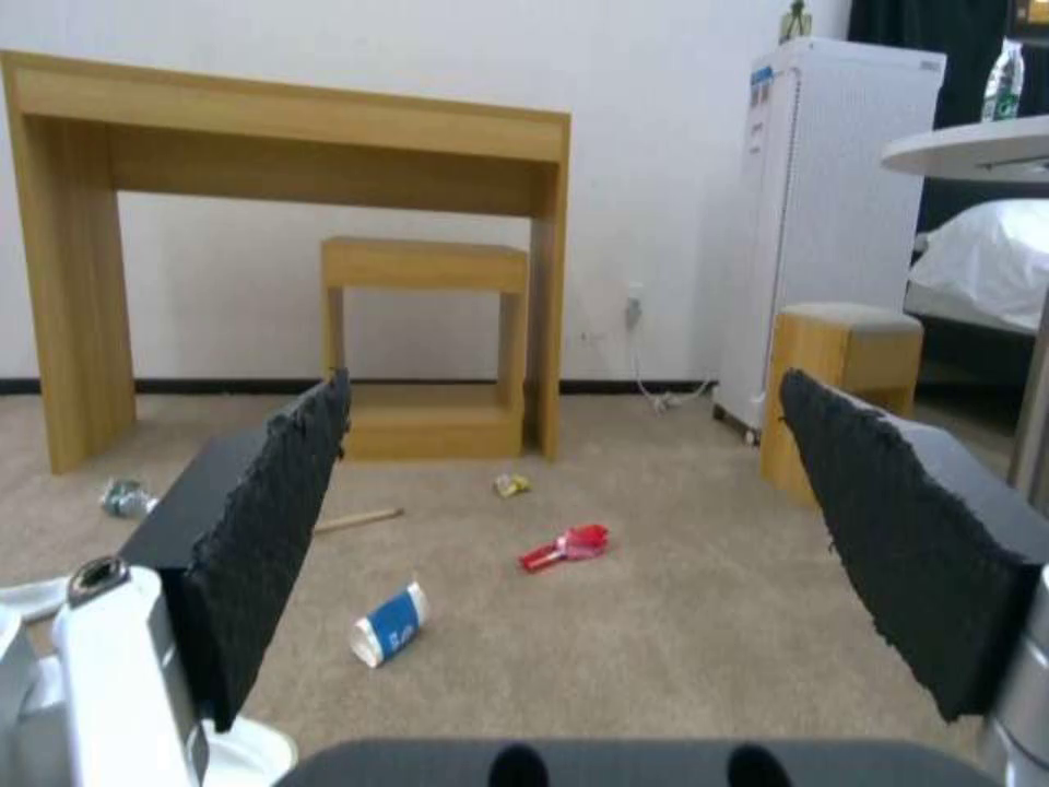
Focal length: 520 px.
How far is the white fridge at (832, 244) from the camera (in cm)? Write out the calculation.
True size ≈ 60.3 cm
Opposite edges: (736, 232), (911, 254)
Apparent size = √((911 − 736)² + (254 − 232)²) = 176 px
Distance from the camera = focal length × true size / apparent size = 520 × 60.3 / 176 = 178.2 cm
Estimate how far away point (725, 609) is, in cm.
107.0
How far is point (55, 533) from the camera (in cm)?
113.7
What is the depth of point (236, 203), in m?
1.952
